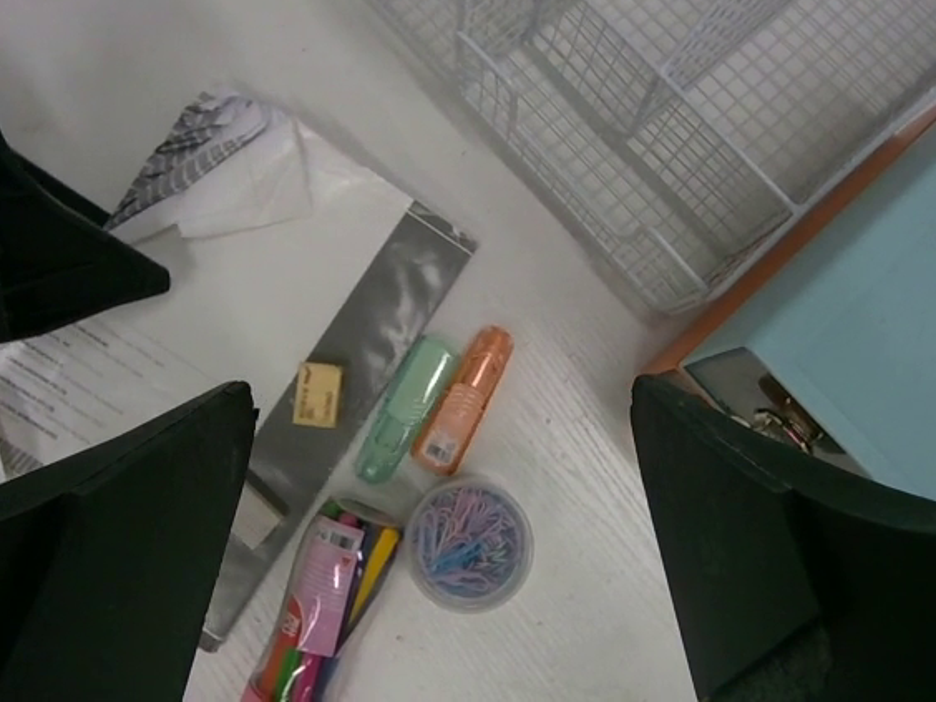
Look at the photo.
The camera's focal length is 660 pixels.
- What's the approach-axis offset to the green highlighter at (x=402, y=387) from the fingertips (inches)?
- roughly 4.7 in
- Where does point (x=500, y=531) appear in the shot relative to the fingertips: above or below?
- below
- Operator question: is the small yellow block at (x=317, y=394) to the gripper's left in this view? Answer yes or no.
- yes
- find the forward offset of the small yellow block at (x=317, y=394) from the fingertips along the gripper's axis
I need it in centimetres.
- roughly 11.1 cm
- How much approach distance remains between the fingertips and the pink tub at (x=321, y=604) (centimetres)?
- roughly 1.0 cm
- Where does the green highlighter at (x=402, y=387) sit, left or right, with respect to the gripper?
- left
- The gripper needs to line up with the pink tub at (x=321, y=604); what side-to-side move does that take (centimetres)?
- 6.2 cm to the left
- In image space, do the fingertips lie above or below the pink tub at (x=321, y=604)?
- above
